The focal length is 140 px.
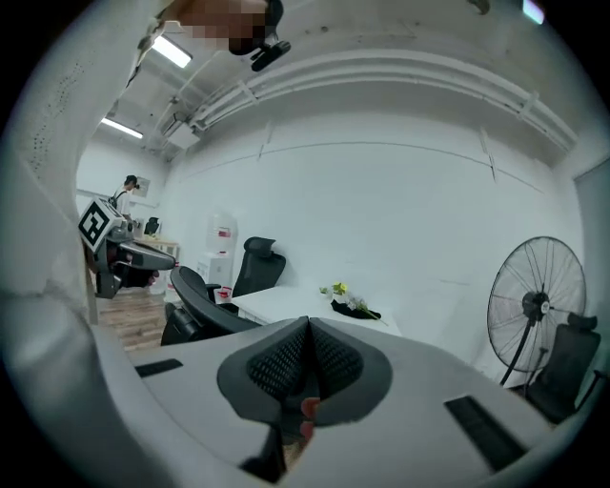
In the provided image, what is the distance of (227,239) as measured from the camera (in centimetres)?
159.3

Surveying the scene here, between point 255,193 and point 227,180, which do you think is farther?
point 227,180

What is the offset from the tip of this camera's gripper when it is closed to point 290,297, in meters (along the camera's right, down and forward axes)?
(-0.111, 0.338, 0.910)

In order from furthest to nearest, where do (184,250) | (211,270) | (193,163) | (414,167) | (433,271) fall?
(193,163) > (184,250) > (211,270) > (414,167) > (433,271)

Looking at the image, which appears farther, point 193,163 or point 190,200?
point 193,163

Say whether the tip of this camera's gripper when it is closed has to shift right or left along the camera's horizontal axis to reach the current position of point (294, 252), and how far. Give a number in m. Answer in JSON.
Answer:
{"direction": "left", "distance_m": 0.109}

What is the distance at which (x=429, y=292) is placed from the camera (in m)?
0.875

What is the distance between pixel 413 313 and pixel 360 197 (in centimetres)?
103.5

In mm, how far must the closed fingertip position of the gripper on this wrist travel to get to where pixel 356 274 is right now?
1094

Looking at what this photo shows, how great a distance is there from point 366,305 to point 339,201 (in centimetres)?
88.2

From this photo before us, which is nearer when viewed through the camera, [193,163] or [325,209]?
[325,209]

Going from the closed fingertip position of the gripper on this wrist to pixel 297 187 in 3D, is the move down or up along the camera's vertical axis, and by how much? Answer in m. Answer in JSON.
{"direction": "up", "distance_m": 0.643}

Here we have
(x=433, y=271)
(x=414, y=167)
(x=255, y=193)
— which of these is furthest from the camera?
(x=255, y=193)

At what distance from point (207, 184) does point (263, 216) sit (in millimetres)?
1603

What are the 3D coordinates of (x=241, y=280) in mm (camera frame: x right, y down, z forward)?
(-664, 371, 1382)

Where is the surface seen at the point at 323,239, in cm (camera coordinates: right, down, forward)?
(15.0, -4.3, 124.8)

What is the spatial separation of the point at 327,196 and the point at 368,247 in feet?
1.917

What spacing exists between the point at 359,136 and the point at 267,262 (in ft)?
5.205

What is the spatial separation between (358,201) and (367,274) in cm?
62.0

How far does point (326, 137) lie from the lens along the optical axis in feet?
4.541

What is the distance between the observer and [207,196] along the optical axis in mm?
2074

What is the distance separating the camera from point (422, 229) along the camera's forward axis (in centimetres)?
95.3

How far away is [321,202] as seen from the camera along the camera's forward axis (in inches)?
51.18

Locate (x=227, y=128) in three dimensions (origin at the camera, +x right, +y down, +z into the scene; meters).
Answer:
(-1.637, -2.415, 2.276)

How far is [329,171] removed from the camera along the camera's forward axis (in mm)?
1312

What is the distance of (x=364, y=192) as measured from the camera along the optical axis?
1164mm

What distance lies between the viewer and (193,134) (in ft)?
6.981
